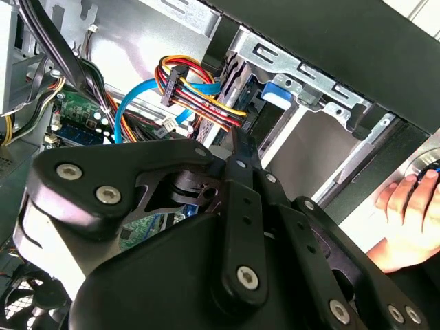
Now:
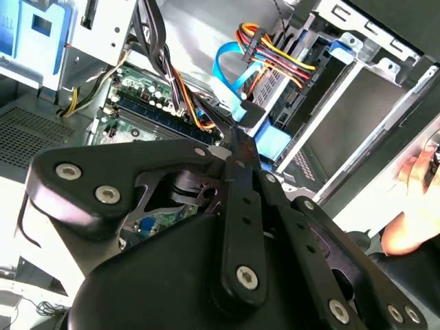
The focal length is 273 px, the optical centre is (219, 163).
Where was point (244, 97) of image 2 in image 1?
[191, 130]
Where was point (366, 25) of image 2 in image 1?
[300, 68]
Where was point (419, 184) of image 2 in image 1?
[398, 215]
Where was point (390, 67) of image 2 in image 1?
[338, 112]
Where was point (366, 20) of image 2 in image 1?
[298, 62]
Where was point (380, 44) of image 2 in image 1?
[320, 89]
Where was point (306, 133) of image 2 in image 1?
hidden
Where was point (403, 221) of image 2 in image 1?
[387, 247]
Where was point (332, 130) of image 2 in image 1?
[293, 165]
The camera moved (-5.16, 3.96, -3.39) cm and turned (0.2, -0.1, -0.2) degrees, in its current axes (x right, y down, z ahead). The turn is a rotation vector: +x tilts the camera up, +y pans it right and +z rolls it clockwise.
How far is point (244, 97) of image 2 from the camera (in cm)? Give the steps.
Match in image 1: (191, 130)
Lens distortion: small
With the camera's turn undone = (191, 130) rotated by (-0.2, 0.1, 0.2) degrees = (192, 131)
Shift in x = 192 − 244 = -52 px
Pixels from centre = 192 − 219 = -27 px
Depth = (focal length × move right − pixels from centre × move ahead) ÷ shift = (273 × (-5.16) − (-27) × (-3.39)) ÷ (-52) = (-1408.68 − 91.53) ÷ (-52) = -1500.21 ÷ (-52) = 28.9 cm
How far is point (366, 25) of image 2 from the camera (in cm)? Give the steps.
Match in image 1: (300, 68)
Lens distortion: small
With the camera's turn undone = (300, 68) rotated by (-0.2, 0.1, 0.2) degrees = (301, 69)
Shift in x = 301 − 366 = -65 px
Pixels from centre = 301 − 219 = 82 px
Depth = (focal length × move right − pixels from centre × move ahead) ÷ shift = (273 × (-5.16) − 82 × (-3.39)) ÷ (-65) = (-1408.68 − (-277.98)) ÷ (-65) = -1130.7 ÷ (-65) = 17.4 cm
